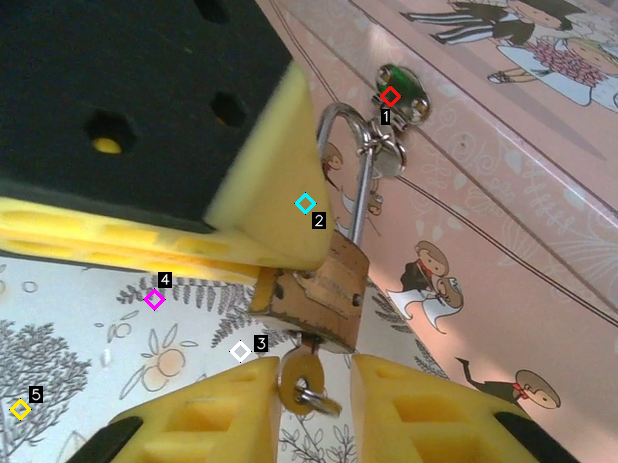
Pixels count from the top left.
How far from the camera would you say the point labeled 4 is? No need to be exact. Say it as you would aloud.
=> six inches
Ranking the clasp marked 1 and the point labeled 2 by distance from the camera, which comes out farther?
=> the clasp marked 1
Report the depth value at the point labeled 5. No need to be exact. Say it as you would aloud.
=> five inches
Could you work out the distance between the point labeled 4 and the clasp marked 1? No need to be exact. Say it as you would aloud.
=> five inches
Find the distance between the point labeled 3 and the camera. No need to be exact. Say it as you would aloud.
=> six inches
